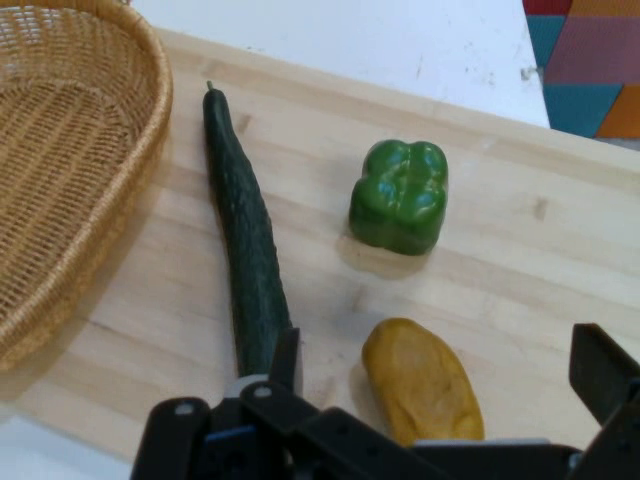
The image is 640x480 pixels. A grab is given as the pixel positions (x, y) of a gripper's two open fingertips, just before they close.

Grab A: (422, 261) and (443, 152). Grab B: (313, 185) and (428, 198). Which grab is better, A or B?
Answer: A

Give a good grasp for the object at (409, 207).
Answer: [[340, 185], [462, 210]]

